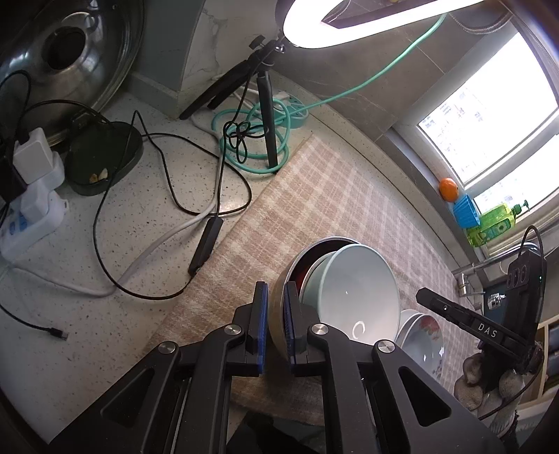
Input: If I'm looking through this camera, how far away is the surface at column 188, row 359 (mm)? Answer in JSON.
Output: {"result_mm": 66}
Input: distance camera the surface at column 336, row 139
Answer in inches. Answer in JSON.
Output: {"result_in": 19.3}
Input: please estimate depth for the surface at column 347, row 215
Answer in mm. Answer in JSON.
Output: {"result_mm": 333}
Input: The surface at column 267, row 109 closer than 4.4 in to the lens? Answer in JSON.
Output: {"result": false}
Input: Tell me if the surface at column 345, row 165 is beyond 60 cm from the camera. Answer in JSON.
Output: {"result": false}
